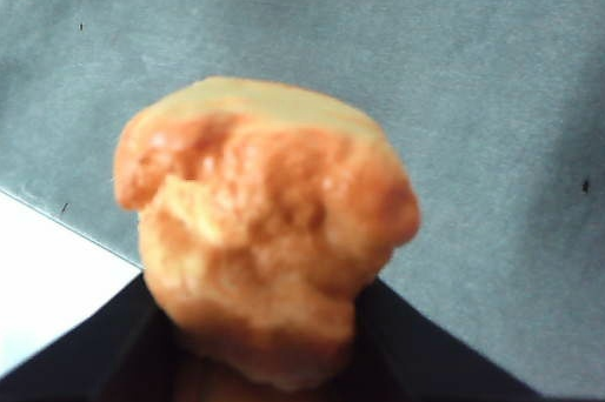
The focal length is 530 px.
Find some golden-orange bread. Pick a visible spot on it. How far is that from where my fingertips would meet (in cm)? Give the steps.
Where the fingertips would meet: pixel (256, 253), depth ≈ 12.3 cm
Golden-orange bread: pixel (266, 222), depth ≈ 7.7 cm
Ahead = object depth - fingertip depth = 7.7 - 12.3 = -4.6 cm
Right of the fingertips ≈ 0.1 cm
Down from the fingertips ≈ -1.6 cm
Straight-line distance = √(ahead² + right² + down²) = √((-4.6)² + 0.1² + (-1.6)²) = 4.9 cm
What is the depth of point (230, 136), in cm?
8.2
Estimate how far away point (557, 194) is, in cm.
24.3
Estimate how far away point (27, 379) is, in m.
0.070
